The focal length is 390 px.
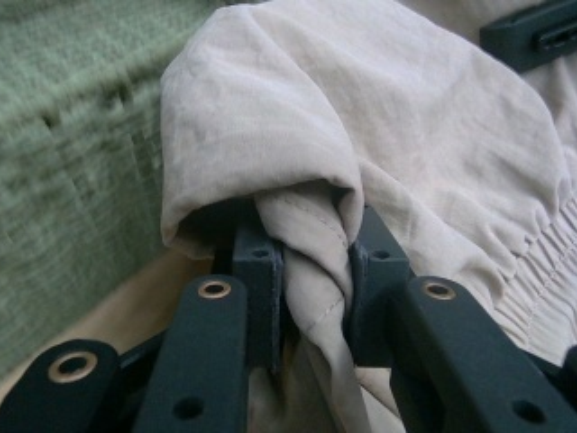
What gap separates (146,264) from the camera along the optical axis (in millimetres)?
203

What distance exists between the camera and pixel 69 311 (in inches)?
6.59

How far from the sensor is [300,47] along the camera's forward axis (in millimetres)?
109

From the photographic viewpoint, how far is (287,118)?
0.281 ft

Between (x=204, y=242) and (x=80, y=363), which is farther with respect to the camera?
(x=204, y=242)

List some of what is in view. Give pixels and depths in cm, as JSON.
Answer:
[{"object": "cloth", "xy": [318, 244], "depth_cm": 8.2}]

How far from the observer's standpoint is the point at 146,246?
0.191 metres

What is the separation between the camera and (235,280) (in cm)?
7.5

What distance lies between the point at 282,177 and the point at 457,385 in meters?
0.048

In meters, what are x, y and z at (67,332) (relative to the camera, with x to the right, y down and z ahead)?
(-0.102, 0.054, 0.174)

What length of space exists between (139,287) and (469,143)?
164 mm

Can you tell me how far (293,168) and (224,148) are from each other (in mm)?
16

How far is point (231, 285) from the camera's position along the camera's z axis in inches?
2.90

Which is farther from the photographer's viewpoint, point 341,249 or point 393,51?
point 393,51

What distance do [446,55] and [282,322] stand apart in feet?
0.369

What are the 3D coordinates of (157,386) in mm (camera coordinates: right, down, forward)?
(-18, 23, 51)

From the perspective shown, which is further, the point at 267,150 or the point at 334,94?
the point at 334,94

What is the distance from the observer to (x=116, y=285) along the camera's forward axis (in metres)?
0.188
